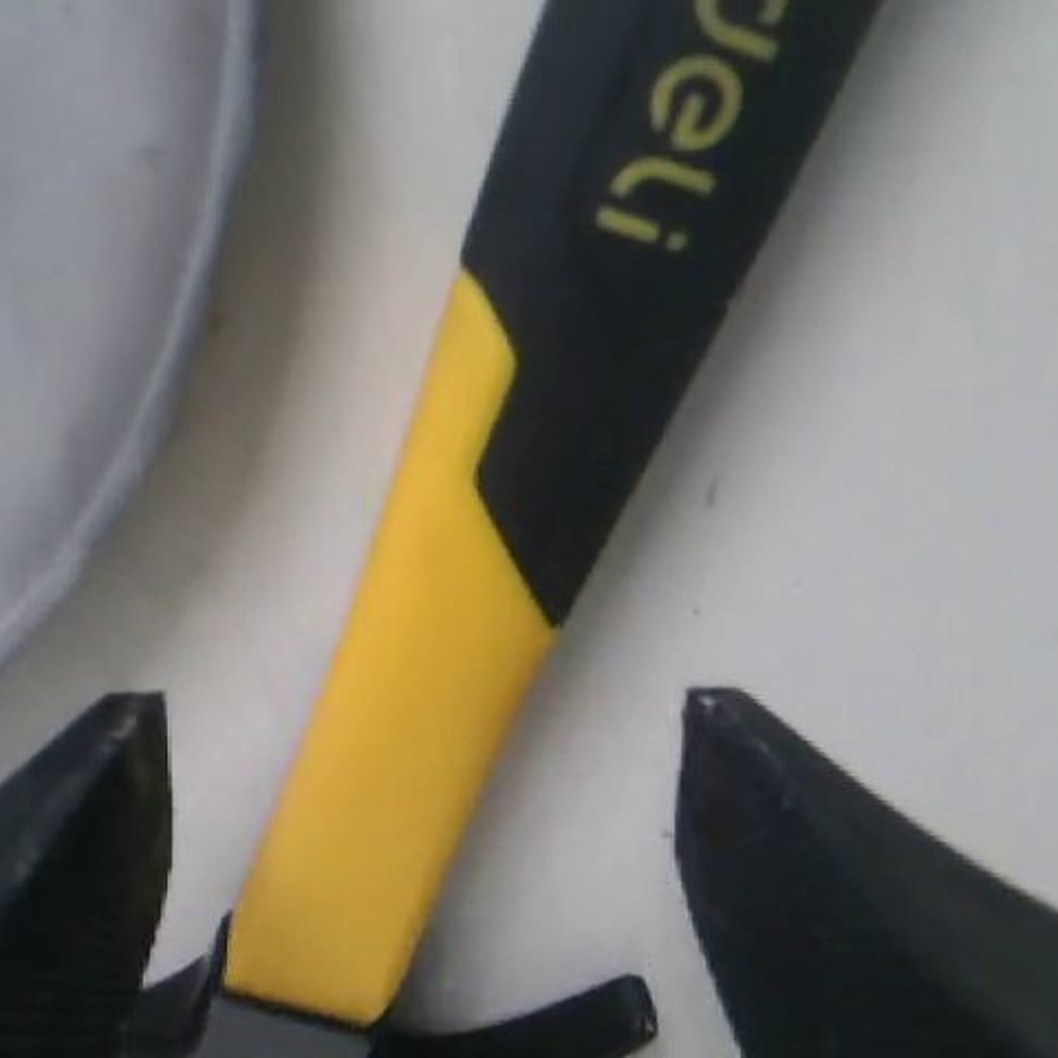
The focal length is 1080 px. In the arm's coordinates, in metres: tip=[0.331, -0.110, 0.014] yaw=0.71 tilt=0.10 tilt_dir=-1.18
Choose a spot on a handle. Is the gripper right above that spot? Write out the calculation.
Handle: pixel (422, 640)
Spot straight below the gripper: (433, 668)
Gap right in the image ≈ -0.002 m
Gap up in the image ≈ 0.004 m
Image right, in the arm's axes = (cos(yaw), sin(yaw)) = (cos(0.71), sin(0.71)) = (0.758, 0.652)
Image up, in the arm's axes = (-sin(yaw), cos(yaw)) = (-0.652, 0.758)
Move = gap right * image right + gap up * image up = -0.002 * (0.758, 0.652) + 0.004 * (-0.652, 0.758) = (-0.004, 0.002) m
Target = tip + move = (0.331, -0.110) + (-0.004, 0.002) = (0.327, -0.108) m
Distance to move = sqrt((-0.004)^2 + 0.002^2) = 0.004 m
Lined up (within 0.02 m)? 0.004 < 0.02, so yes
